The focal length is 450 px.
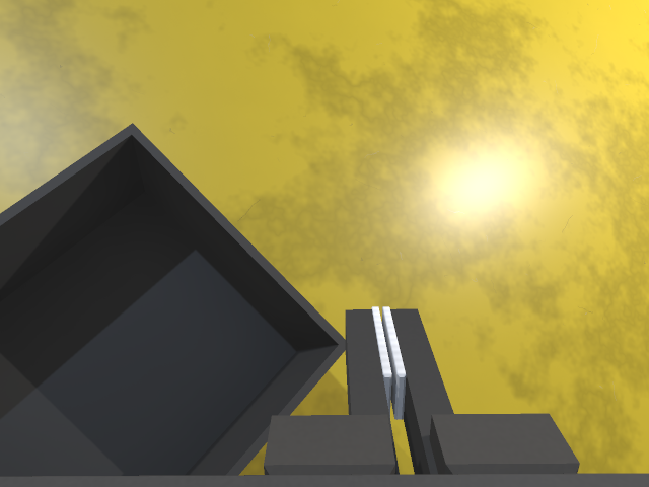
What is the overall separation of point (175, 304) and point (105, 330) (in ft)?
0.13

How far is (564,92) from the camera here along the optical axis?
422 mm

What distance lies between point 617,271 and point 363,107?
0.860 ft

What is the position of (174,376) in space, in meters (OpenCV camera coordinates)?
(-0.088, 0.079, 0.264)

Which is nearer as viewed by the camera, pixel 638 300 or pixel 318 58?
pixel 318 58

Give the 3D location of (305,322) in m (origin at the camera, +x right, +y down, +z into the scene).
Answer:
(-0.010, 0.041, 0.231)

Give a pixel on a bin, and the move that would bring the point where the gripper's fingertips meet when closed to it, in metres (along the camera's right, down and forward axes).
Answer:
[143,326], offset (-0.120, 0.031, 0.168)

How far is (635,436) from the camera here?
35.3 cm

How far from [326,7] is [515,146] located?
0.20 metres

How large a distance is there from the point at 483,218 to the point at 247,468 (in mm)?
250

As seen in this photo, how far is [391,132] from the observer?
35.4 cm

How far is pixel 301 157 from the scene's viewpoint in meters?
0.33

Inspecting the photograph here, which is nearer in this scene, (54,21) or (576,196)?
(54,21)

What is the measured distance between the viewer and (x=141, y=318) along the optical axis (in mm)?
266

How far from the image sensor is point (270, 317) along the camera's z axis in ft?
0.94

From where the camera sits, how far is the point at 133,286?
269mm

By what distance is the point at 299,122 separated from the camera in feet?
1.09

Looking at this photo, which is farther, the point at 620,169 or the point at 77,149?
the point at 620,169
